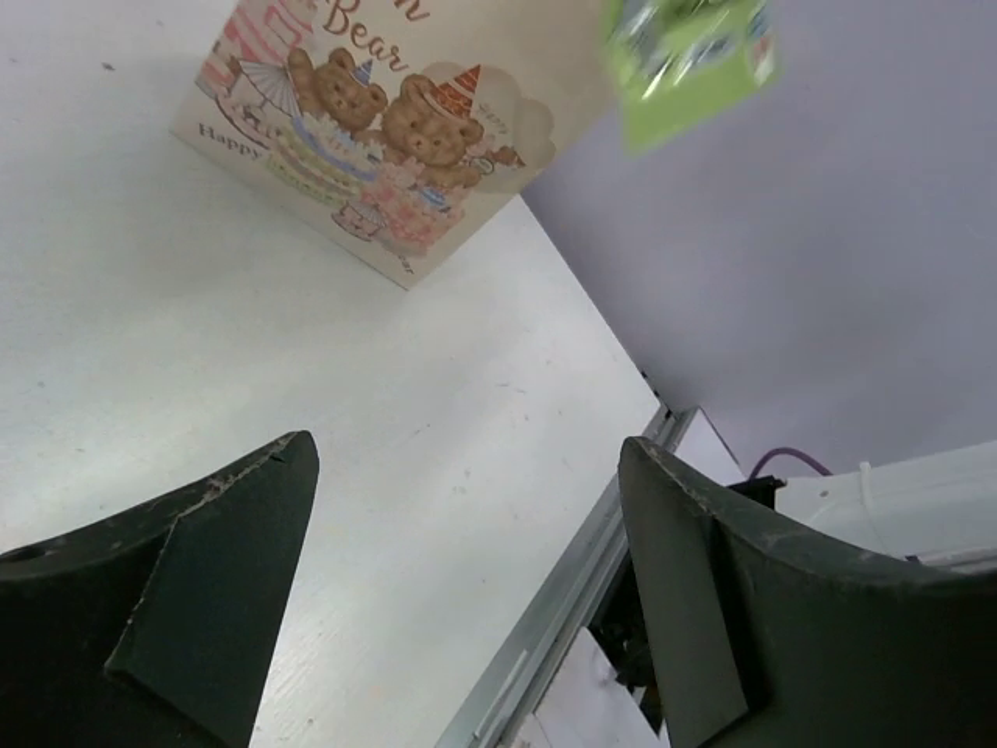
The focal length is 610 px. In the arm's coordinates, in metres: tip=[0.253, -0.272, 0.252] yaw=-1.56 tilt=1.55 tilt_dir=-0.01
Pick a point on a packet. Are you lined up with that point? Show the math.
Packet: at (690, 66)
Spot straight below the gripper: (149, 638)
Error right in the picture ~ 0.022 m
Error up in the picture ~ 0.107 m
Picture right, in the arm's axes = (cos(yaw), sin(yaw)) = (cos(-1.56), sin(-1.56)) = (0.011, -1.000)
Picture up, in the arm's axes = (-sin(yaw), cos(yaw)) = (1.000, 0.011)
Move = error right * picture right + error up * picture up = 0.022 * (0.011, -1.000) + 0.107 * (1.000, 0.011) = (0.107, -0.021) m
Goal = tip + move = (0.253, -0.272) + (0.107, -0.021) = (0.360, -0.293) m
Length of the move = sqrt(0.107**2 + (-0.021)**2) = 0.109 m
Lined up (within 0.02 m)? 0.109 >= 0.02, so no
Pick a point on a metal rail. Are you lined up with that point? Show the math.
Metal rail: at (544, 641)
Spot straight below the gripper: (149, 638)
Error right in the picture ~ 0.274 m
Error up in the picture ~ 0.045 m
Picture right, in the arm's axes = (cos(yaw), sin(yaw)) = (cos(-1.56), sin(-1.56)) = (0.011, -1.000)
Picture up, in the arm's axes = (-sin(yaw), cos(yaw)) = (1.000, 0.011)
Move = error right * picture right + error up * picture up = 0.274 * (0.011, -1.000) + 0.045 * (1.000, 0.011) = (0.048, -0.274) m
Goal = tip + move = (0.253, -0.272) + (0.048, -0.274) = (0.301, -0.546) m
Length of the move = sqrt(0.048**2 + (-0.274)**2) = 0.278 m
Lined up (within 0.02 m)? 0.278 >= 0.02, so no
